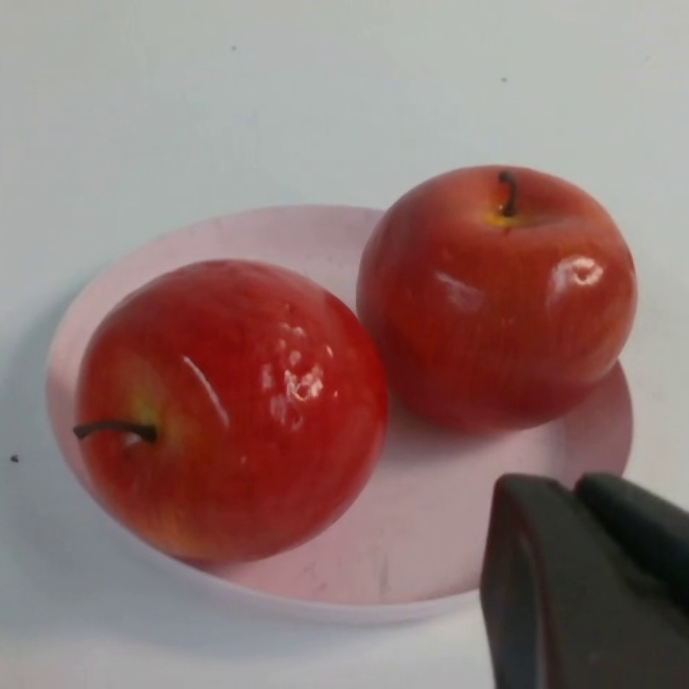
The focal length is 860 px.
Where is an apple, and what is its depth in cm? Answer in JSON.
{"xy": [498, 286], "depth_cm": 23.3}
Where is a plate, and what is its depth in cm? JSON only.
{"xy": [399, 559], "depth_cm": 24.8}
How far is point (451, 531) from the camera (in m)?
0.255
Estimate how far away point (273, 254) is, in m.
0.344
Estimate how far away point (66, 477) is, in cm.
27.3
